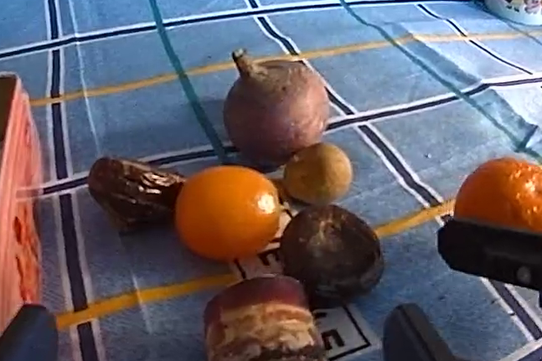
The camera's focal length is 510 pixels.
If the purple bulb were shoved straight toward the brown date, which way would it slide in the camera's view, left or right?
left
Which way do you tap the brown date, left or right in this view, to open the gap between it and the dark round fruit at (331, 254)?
left
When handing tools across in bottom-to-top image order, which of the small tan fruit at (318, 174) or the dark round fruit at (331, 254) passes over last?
the small tan fruit
